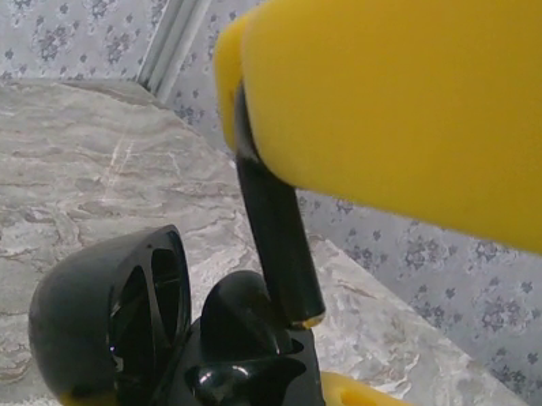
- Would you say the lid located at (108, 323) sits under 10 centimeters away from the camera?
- Yep
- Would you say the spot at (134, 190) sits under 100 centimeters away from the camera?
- Yep
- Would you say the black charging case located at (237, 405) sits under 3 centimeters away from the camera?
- Nope
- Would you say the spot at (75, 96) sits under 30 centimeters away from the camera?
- Nope
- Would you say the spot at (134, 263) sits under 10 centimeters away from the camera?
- Yep
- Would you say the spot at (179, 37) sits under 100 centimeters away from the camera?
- Yep
